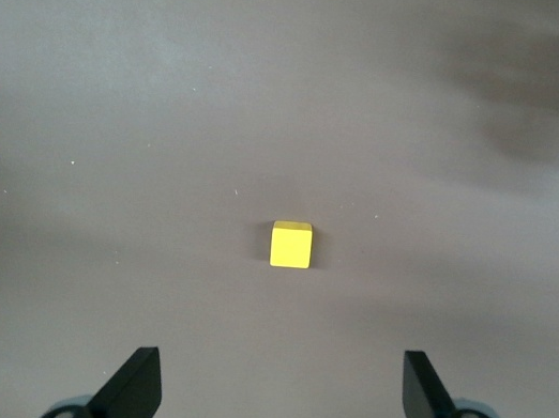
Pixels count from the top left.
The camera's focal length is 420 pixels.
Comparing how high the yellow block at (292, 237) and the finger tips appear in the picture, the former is higher.
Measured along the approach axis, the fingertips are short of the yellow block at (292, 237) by 35.6 cm.
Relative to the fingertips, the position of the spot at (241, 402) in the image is lower.
